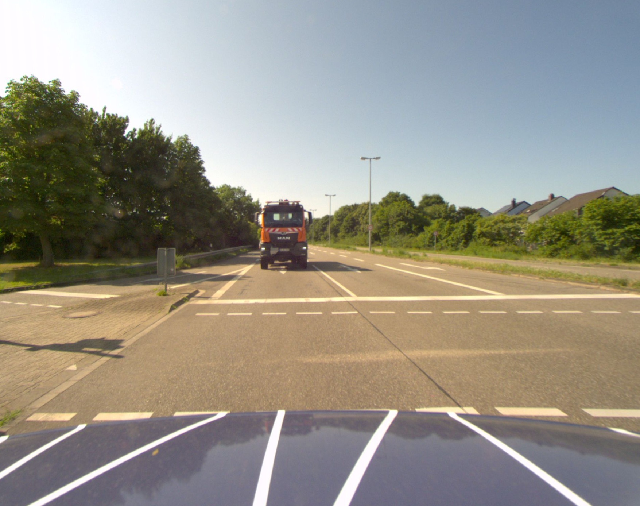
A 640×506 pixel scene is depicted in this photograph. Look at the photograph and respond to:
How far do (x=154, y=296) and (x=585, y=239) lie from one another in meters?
31.8

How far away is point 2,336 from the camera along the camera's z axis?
18.1ft

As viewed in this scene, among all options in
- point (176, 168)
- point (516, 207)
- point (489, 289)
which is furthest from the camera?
point (516, 207)

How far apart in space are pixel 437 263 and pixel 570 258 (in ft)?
54.5

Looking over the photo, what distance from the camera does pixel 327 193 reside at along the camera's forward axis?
65796 mm

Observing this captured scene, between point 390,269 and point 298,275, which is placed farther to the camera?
point 390,269

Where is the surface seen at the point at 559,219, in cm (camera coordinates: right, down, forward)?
(2133, -308, 3287)

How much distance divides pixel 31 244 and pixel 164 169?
11877mm

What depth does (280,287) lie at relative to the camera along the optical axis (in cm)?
1132

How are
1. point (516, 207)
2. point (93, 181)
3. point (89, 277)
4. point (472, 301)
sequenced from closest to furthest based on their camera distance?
point (472, 301)
point (89, 277)
point (93, 181)
point (516, 207)

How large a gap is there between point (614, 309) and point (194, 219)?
90.3 ft

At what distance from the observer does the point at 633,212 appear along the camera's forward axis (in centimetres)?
2537

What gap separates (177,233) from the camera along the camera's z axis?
2879cm

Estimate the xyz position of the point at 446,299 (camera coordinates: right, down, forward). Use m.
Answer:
(3.18, 1.19, 9.08)

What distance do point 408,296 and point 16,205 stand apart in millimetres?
16344

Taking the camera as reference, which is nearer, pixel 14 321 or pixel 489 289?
pixel 14 321

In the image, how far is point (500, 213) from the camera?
141 feet

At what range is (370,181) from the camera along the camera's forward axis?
120 ft

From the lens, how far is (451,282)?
1238 cm

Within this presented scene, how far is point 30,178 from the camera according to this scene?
13.9 meters

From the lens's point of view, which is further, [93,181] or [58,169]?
[93,181]

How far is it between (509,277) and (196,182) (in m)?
26.5

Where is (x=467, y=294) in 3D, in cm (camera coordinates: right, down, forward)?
(401, 114, 987)
